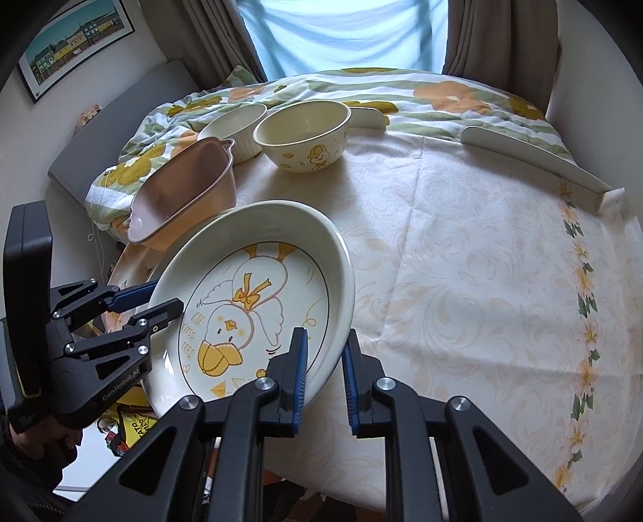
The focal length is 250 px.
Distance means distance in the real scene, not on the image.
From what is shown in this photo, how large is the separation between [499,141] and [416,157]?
119 millimetres

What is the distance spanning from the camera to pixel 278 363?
89 mm

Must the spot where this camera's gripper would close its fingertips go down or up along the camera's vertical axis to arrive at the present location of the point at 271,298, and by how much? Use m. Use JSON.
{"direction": "up", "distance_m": 0.021}

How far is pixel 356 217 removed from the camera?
22.4 cm

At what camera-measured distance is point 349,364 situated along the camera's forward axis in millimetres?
88

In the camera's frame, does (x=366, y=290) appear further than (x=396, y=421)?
Yes

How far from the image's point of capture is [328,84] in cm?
79.4

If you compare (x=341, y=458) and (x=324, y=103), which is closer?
(x=341, y=458)

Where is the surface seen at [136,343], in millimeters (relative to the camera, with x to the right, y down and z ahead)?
(-120, 45, 122)

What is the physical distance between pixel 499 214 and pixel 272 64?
1.636m

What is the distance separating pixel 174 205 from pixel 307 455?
337 mm

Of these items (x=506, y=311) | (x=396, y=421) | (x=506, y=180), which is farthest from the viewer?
(x=506, y=180)

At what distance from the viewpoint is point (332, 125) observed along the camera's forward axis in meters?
0.260

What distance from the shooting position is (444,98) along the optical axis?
63.0 cm

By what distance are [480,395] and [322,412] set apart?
0.370 feet

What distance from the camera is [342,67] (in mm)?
1052

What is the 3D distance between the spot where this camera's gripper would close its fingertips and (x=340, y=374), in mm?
49

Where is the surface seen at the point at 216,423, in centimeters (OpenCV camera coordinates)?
(-3.3, 4.7, 6.2)

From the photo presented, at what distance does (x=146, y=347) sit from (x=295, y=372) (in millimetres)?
108

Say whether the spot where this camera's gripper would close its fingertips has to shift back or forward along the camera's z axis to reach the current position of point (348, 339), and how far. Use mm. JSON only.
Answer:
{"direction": "back", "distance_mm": 29}

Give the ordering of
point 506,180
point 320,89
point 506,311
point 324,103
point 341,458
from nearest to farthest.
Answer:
point 341,458, point 506,311, point 506,180, point 324,103, point 320,89

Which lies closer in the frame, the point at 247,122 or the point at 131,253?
the point at 131,253

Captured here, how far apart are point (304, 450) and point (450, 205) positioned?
0.245 metres

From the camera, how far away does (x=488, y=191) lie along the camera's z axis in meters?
0.211

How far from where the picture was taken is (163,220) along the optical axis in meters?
0.284

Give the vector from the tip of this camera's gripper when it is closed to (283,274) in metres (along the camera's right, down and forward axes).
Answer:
(-0.025, -0.036, 0.024)

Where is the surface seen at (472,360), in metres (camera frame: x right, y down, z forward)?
(0.108, 0.062, 0.146)
